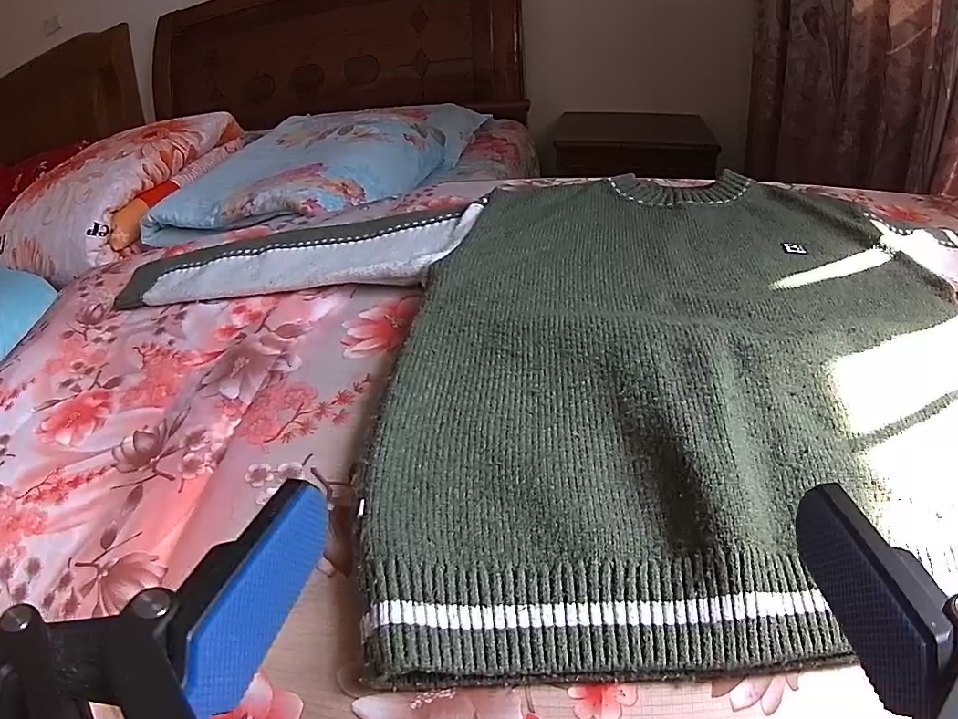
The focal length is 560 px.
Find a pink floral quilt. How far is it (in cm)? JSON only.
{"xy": [109, 203], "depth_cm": 87.9}
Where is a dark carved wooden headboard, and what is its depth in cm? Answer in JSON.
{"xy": [348, 29], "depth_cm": 159.8}
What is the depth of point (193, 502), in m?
0.256
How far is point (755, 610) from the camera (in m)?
0.196
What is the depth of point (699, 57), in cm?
167.7
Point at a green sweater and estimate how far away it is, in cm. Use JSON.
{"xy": [640, 375], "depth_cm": 31.3}
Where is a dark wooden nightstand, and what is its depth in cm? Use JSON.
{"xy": [637, 143], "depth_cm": 152.1}
